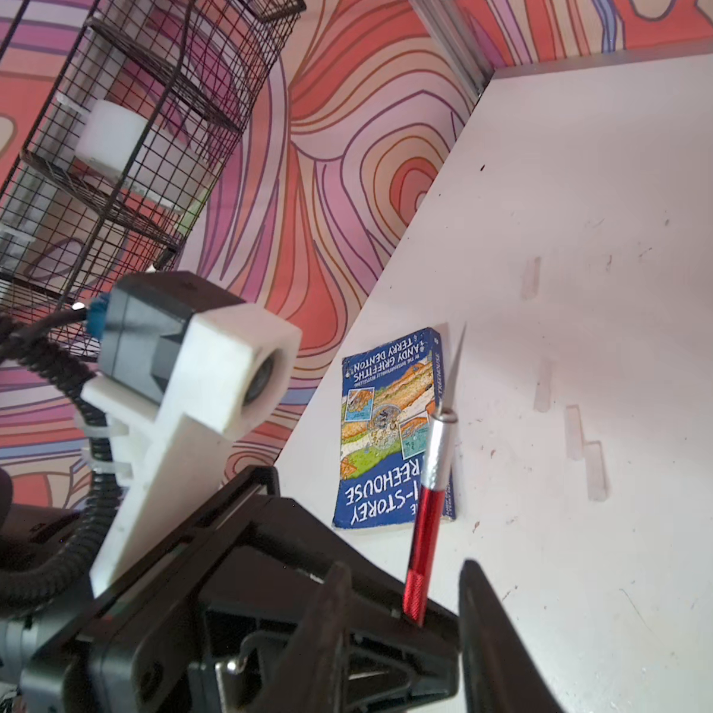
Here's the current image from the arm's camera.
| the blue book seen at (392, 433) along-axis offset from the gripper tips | 0.296 meters |
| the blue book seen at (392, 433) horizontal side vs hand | left |
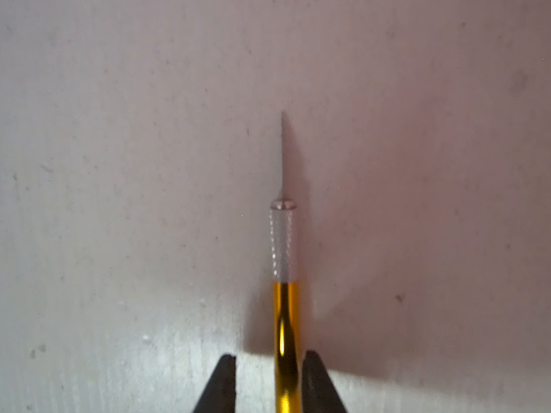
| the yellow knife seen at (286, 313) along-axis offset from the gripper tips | 0.010 meters |
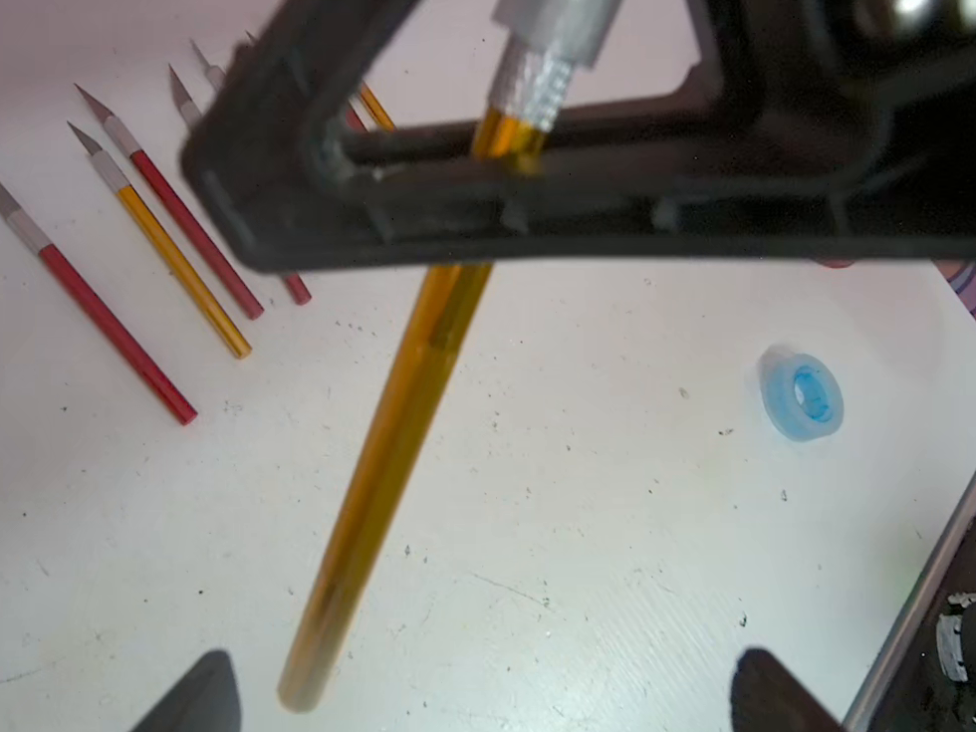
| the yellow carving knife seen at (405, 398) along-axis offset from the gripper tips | 0.019 meters |
